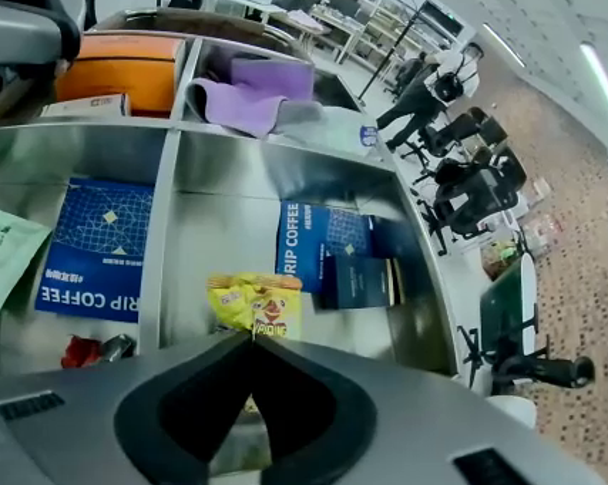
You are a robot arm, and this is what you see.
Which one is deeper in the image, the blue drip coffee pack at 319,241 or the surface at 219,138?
blue drip coffee pack at 319,241
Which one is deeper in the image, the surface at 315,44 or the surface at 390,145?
surface at 315,44
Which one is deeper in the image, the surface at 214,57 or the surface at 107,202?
surface at 214,57
